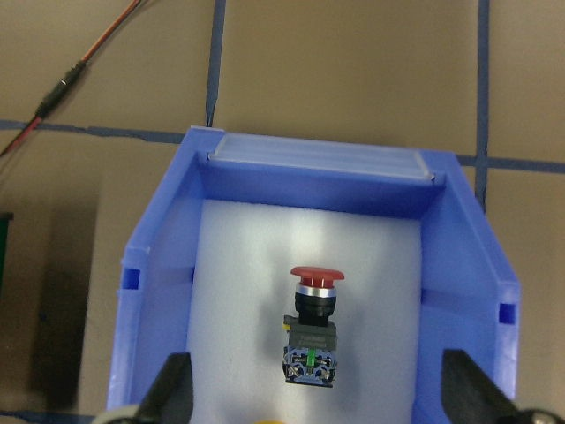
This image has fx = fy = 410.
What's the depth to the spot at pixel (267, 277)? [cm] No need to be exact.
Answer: From the lens, the spot at pixel (267, 277) is about 31 cm away.
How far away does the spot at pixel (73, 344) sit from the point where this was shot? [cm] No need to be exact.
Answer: The distance from the camera to the spot at pixel (73, 344) is 34 cm.
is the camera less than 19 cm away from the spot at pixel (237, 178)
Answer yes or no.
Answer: no
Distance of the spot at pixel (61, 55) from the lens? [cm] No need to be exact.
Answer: The camera is separated from the spot at pixel (61, 55) by 37 cm.
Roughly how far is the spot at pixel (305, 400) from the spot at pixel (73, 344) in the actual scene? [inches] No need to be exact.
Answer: The actual distance between the spot at pixel (305, 400) and the spot at pixel (73, 344) is close to 8 in.
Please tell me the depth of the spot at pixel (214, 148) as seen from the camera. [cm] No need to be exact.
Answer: The range from the camera to the spot at pixel (214, 148) is 29 cm.
